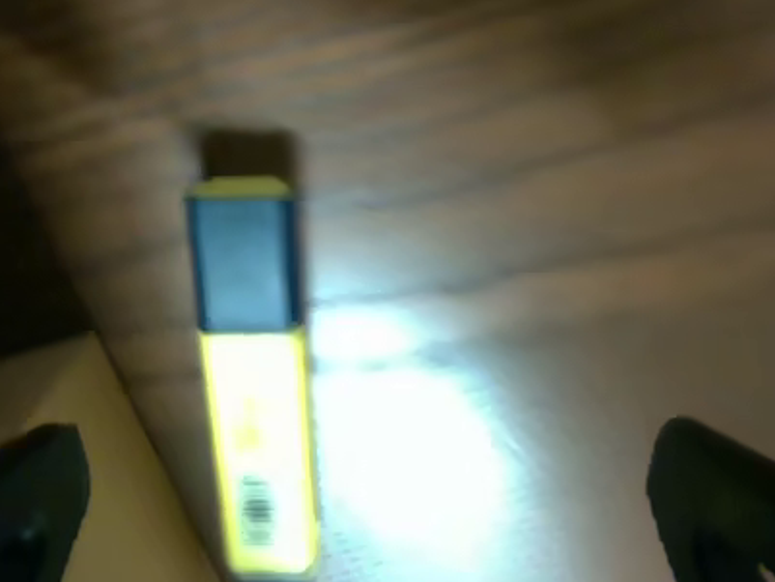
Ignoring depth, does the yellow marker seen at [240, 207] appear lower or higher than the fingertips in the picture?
higher
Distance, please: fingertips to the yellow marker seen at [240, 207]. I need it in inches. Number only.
2.5
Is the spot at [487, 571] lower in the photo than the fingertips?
yes
